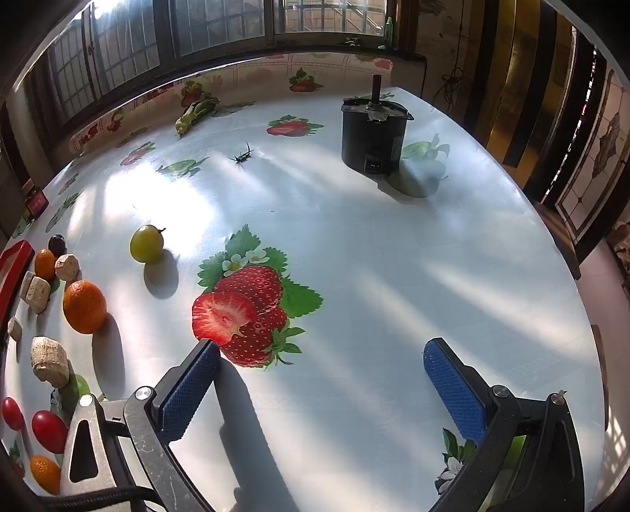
[request] Work out how far pixel (209, 102) is from the camera's viewpoint.
[reply] 34.8 cm
[request] How far off is pixel (492, 208) from whoever took this picture?
[reply] 14.0 cm
[request] Tell me by how much pixel (169, 179) is farther from the camera than pixel (330, 475).
[reply] 13.8 cm
